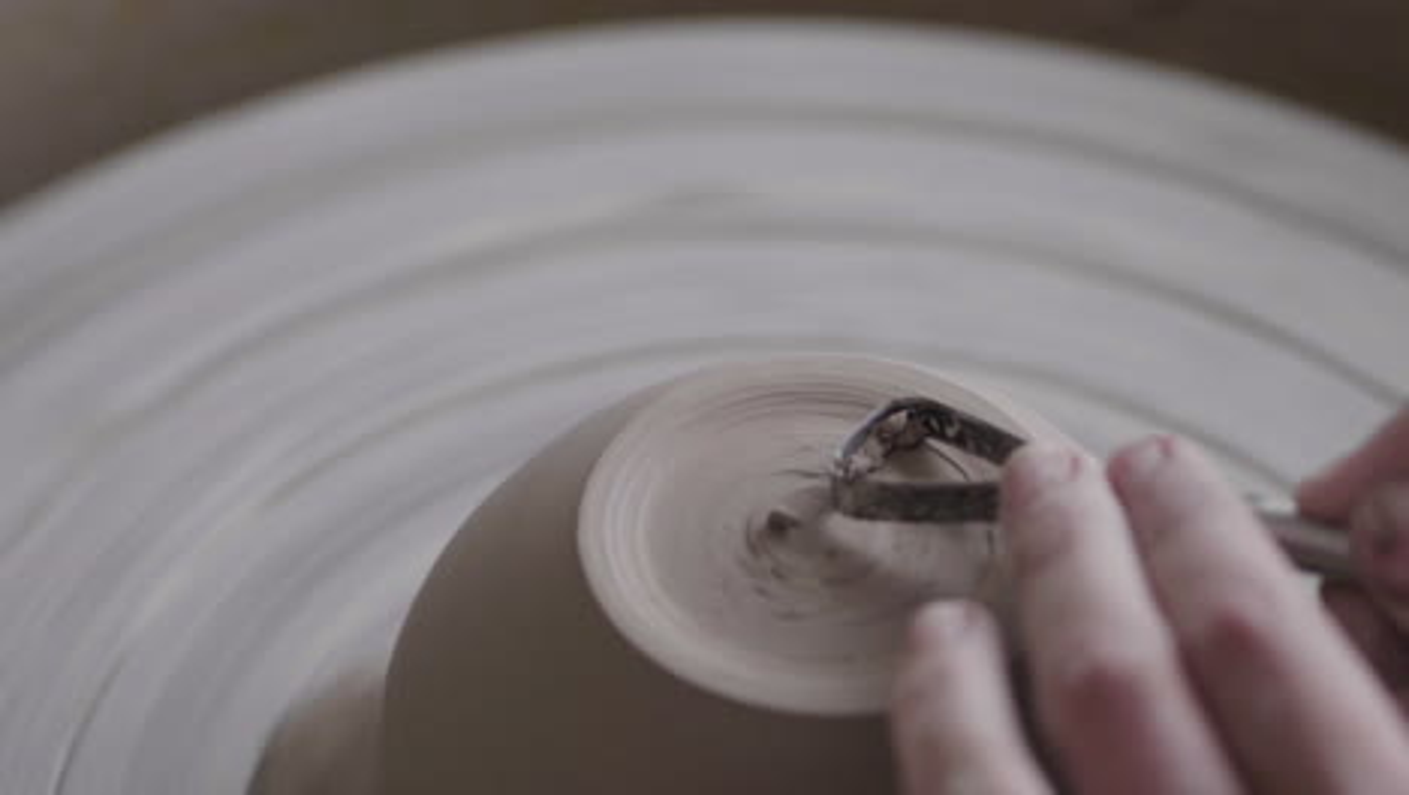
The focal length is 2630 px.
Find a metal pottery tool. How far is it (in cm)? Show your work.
Pixel: (982, 495)
Endpoints: (838, 453), (1344, 543)
Span in pixels = √((1344 - 838)² + (543 - 453)²) = 514 px
True span ≈ 8.5 cm
Depth = focal length × true span / span in pixels = 2630 × 8.5 / 514 = 43.5 cm
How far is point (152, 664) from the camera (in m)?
0.531
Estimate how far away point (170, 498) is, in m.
0.561
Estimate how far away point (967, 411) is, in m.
0.451
